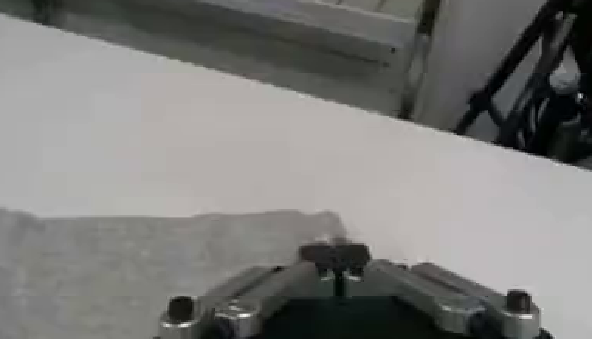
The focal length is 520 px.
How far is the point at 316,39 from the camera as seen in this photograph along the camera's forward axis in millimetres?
1126

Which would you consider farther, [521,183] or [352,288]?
[521,183]

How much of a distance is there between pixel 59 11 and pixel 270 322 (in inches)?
53.26

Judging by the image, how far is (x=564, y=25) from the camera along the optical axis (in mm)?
707

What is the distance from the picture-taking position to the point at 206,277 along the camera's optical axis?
0.736 ft

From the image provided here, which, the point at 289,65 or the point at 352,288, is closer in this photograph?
the point at 352,288

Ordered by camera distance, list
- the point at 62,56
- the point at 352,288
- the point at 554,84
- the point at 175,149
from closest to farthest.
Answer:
1. the point at 352,288
2. the point at 175,149
3. the point at 62,56
4. the point at 554,84

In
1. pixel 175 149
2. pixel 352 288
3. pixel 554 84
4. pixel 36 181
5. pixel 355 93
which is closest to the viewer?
pixel 352 288

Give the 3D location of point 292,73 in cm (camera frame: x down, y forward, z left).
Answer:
(-22.3, 118.8, 0.8)

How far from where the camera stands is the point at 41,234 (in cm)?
23.6

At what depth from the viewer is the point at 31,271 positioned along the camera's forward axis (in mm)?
219

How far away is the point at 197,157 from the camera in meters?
0.296

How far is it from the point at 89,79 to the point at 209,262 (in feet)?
0.616

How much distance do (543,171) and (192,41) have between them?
103.8cm

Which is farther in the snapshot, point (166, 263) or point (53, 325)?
point (166, 263)

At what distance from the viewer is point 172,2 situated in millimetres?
1193

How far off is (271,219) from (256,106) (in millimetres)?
114

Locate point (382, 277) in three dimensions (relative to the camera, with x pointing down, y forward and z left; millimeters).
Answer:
(37, 175, -29)

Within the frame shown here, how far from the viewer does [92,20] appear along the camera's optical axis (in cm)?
128.3

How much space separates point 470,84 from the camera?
3.795ft

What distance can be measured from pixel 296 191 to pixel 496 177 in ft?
0.411

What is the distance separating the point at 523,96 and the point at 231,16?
68.1cm

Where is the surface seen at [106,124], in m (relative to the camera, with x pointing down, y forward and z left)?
(-0.027, 0.313, 0.114)
